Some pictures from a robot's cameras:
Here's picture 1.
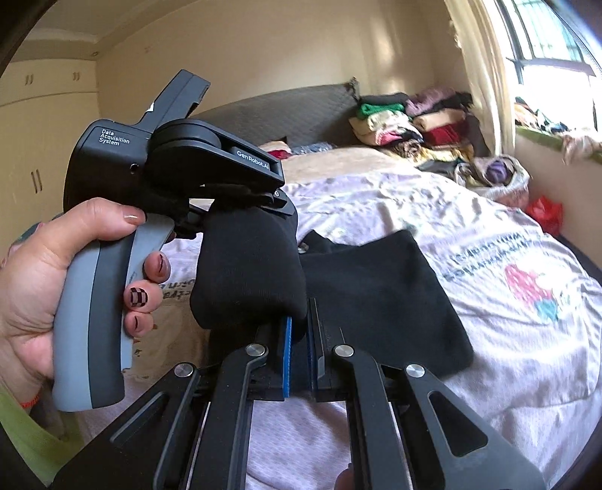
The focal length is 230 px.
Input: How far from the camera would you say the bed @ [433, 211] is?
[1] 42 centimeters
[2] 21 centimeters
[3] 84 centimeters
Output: [1] 42 centimeters
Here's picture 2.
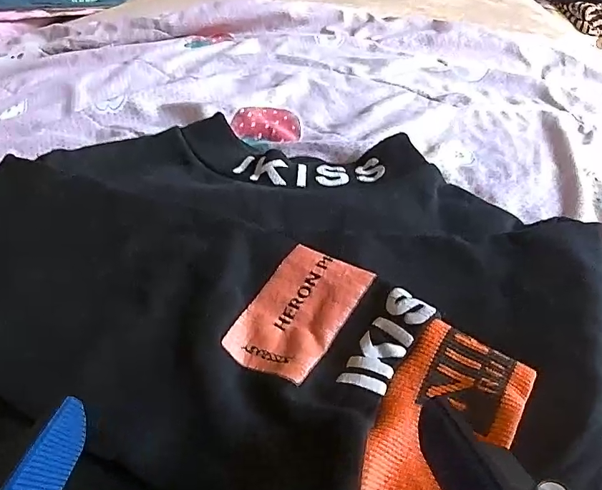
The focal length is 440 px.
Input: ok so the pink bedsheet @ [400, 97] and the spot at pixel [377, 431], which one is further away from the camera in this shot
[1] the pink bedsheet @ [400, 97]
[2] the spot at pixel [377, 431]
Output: [1] the pink bedsheet @ [400, 97]
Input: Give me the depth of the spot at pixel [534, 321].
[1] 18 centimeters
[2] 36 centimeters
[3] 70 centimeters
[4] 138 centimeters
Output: [1] 18 centimeters
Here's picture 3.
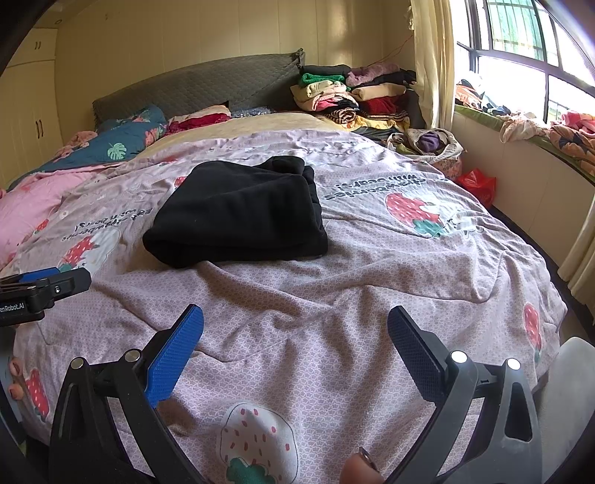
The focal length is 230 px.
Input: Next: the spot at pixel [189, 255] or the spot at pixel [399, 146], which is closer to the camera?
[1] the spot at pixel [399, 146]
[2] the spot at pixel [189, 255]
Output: [2] the spot at pixel [189, 255]
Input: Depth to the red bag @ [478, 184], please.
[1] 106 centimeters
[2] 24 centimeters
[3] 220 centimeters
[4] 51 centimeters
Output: [1] 106 centimeters
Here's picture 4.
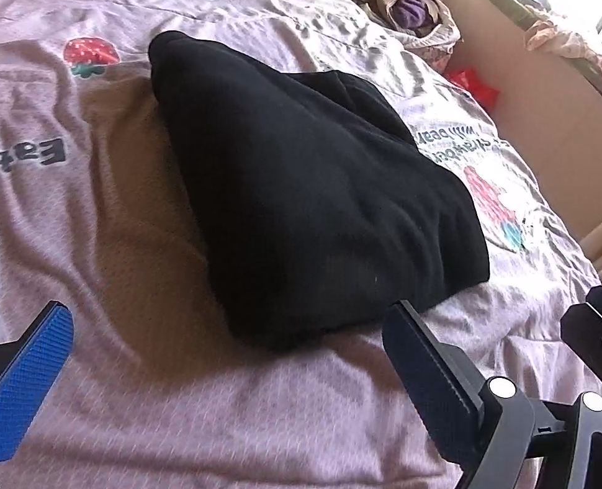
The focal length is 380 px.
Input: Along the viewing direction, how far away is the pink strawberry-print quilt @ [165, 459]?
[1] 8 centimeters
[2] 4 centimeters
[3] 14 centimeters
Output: [3] 14 centimeters
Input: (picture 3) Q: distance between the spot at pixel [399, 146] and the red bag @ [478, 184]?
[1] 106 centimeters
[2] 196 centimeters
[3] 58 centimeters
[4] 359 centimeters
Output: [3] 58 centimeters
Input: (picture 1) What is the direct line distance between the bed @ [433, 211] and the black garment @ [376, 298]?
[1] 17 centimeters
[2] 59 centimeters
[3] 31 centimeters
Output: [3] 31 centimeters
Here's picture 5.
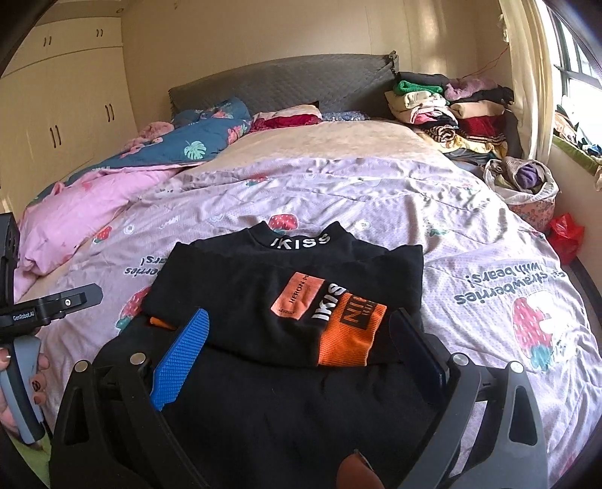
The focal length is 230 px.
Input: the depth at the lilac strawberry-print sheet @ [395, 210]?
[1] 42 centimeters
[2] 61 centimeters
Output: [1] 42 centimeters
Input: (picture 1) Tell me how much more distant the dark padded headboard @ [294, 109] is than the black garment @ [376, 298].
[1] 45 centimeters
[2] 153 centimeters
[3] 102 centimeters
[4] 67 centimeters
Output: [2] 153 centimeters
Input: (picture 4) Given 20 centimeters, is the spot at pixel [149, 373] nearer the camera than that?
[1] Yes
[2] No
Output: [1] Yes
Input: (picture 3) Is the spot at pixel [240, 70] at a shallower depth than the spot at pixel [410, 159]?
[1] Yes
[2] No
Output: [2] No
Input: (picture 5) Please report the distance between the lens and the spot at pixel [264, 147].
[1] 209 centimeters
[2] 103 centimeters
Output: [2] 103 centimeters
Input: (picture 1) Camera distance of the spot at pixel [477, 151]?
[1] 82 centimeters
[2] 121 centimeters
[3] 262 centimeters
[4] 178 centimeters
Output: [2] 121 centimeters
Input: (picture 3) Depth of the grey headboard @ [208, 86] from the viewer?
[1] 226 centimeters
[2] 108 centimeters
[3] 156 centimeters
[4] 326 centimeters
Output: [3] 156 centimeters
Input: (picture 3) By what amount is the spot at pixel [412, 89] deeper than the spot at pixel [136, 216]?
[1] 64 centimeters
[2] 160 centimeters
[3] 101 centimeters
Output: [3] 101 centimeters
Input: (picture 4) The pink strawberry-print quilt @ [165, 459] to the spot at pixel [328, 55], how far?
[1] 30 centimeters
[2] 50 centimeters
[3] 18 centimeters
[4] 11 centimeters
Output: [2] 50 centimeters
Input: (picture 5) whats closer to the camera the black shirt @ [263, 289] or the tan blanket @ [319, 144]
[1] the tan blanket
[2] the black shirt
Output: [2] the black shirt
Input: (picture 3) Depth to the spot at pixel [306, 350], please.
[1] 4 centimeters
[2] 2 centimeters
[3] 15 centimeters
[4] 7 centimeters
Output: [3] 15 centimeters
